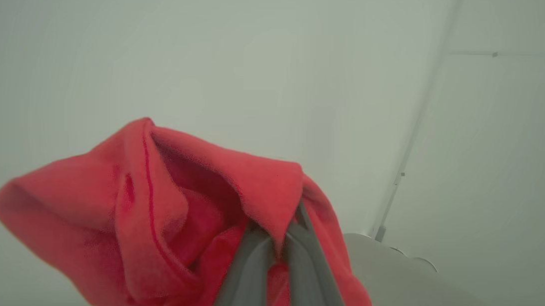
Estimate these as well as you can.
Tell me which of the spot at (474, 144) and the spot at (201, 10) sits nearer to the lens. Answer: the spot at (201, 10)
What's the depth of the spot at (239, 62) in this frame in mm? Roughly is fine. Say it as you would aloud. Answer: four hundred ninety-two millimetres
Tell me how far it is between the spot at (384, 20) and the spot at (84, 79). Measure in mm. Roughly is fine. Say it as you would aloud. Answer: seven hundred fourteen millimetres
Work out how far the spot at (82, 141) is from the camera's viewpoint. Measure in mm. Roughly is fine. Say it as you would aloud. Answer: three hundred ninety-four millimetres
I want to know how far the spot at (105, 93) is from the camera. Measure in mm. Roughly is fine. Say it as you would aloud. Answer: three hundred ninety-two millimetres
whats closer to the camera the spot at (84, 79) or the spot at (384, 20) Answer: the spot at (84, 79)
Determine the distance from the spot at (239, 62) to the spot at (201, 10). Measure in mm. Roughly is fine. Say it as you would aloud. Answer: one hundred seven millimetres
